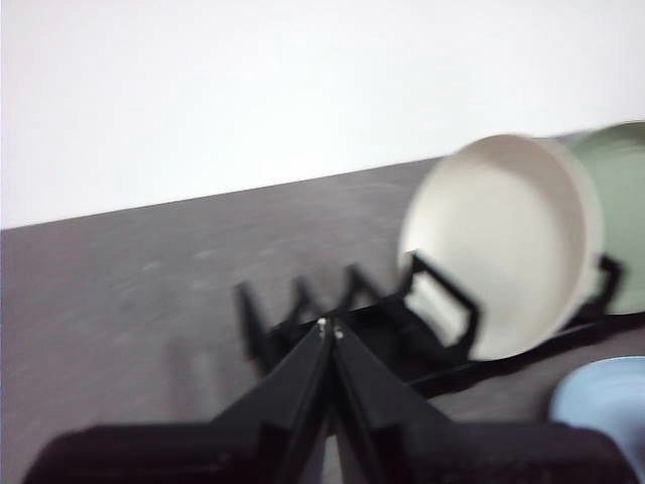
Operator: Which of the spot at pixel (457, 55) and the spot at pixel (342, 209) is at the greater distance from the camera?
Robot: spot at pixel (457, 55)
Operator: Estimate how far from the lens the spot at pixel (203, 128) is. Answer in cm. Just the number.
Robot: 72.0
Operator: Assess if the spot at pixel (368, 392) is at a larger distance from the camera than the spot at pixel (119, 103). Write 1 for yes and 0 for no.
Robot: 0
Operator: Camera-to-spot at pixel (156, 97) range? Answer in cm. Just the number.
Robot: 67.6
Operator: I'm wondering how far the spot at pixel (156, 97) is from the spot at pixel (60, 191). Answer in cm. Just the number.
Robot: 19.9
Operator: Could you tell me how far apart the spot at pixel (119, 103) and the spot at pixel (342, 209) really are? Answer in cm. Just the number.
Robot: 35.7
